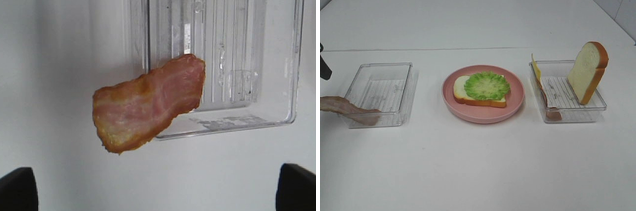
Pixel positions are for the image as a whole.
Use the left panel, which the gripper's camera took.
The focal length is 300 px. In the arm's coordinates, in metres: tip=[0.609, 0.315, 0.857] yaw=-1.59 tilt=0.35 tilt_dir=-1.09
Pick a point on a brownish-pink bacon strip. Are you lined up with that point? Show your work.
Brownish-pink bacon strip: pixel (148, 102)
Where the gripper would land: (122, 139)
Gap right in the image ≈ 0.020 m
Gap up in the image ≈ 0.019 m
Image right, in the arm's axes = (cos(yaw), sin(yaw)) = (cos(-1.59), sin(-1.59)) = (-0.019, -1.000)
Image up, in the arm's axes = (-sin(yaw), cos(yaw)) = (1.000, -0.019)
Move = gap right * image right + gap up * image up = 0.020 * (-0.019, -1.000) + 0.019 * (1.000, -0.019) = (0.019, -0.020) m
Target = tip + move = (0.609, 0.315) + (0.019, -0.020) = (0.628, 0.295) m
Length of the move = sqrt(0.019^2 + (-0.020)^2) = 0.028 m
Lined up (within 0.02 m)? 0.028 >= 0.02, so no
